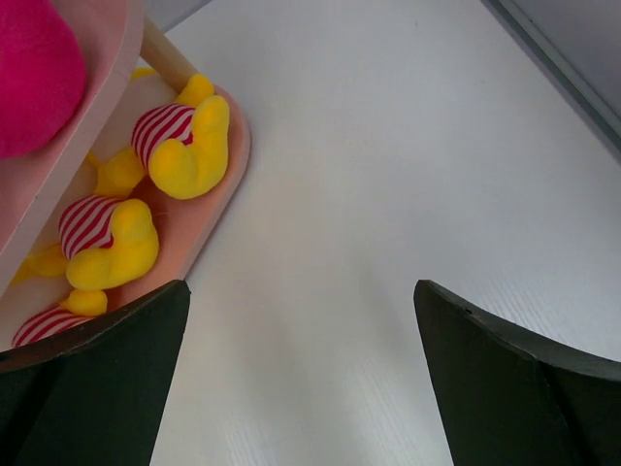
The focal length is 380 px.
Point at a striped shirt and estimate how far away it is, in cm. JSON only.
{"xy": [167, 121], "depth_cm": 33.9}
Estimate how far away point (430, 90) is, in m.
0.38
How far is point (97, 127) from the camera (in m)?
0.25
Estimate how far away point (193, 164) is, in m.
0.33
